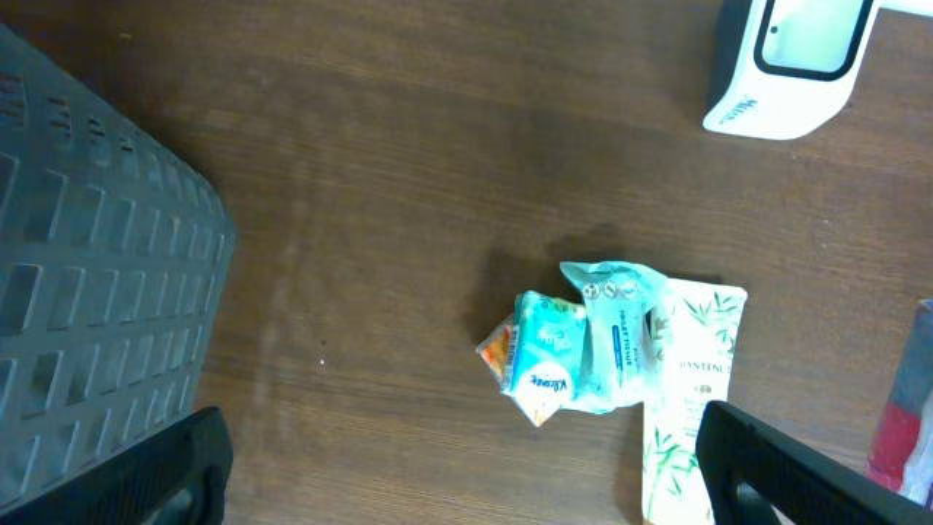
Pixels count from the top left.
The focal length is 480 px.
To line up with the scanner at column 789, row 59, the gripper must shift right.
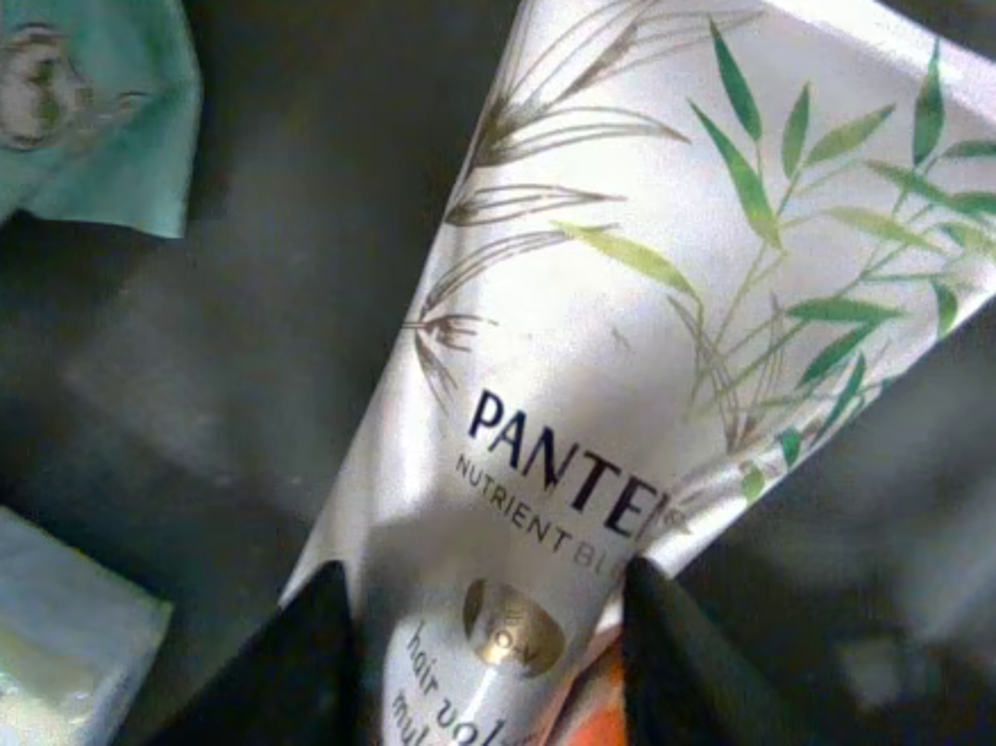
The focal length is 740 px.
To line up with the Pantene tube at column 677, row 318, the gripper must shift right.
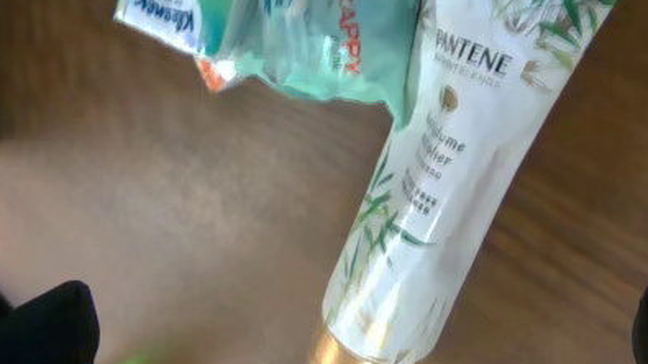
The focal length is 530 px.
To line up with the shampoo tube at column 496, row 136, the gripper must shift right.
